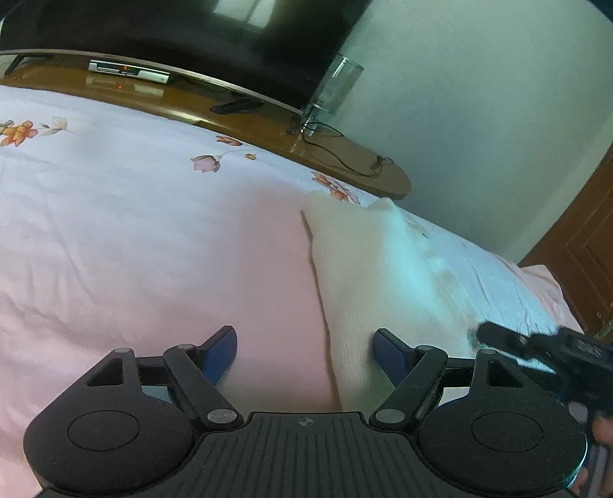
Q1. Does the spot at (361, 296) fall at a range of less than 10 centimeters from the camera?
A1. Nope

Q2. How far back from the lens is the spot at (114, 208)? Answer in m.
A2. Roughly 0.162 meters.

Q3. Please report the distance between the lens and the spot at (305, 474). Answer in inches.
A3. I'd estimate 1.8 inches.

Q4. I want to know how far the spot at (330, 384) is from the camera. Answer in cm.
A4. I'd say 15.3 centimeters.

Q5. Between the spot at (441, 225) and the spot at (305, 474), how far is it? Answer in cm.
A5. ~148.6 centimeters

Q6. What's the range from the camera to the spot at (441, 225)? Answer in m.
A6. That's 1.342 meters.

